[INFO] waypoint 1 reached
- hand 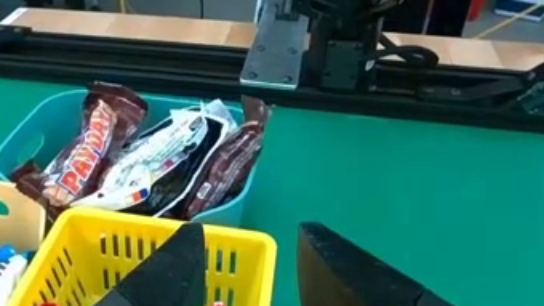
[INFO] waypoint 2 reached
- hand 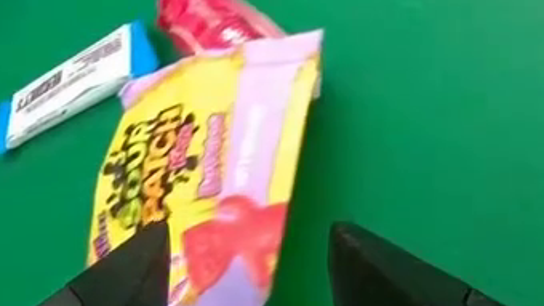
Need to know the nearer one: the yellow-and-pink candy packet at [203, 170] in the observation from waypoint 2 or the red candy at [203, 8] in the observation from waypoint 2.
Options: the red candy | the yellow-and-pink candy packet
the yellow-and-pink candy packet
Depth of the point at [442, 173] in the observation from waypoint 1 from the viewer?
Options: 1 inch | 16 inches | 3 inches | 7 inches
16 inches
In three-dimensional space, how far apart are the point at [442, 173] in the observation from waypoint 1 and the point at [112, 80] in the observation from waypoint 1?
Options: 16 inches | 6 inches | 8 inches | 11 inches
11 inches
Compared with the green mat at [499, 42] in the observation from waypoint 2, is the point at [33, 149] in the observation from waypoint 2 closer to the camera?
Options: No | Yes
No
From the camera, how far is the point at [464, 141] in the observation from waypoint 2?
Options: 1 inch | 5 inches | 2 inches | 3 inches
5 inches
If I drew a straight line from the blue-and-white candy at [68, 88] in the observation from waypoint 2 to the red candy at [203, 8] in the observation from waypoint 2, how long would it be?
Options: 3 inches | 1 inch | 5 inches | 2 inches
3 inches
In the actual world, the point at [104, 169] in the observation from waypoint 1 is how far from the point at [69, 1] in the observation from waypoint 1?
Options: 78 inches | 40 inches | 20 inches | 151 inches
78 inches
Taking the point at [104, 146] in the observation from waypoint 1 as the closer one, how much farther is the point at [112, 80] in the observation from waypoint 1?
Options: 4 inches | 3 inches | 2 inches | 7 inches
7 inches
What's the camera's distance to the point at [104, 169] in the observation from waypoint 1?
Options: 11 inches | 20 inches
11 inches
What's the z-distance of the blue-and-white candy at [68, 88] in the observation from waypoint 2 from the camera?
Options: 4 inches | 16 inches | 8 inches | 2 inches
8 inches
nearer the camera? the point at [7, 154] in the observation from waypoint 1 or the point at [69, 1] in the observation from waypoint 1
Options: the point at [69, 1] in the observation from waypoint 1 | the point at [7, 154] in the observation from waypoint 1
the point at [7, 154] in the observation from waypoint 1
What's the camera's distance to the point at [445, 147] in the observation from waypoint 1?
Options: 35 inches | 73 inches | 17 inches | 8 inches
17 inches
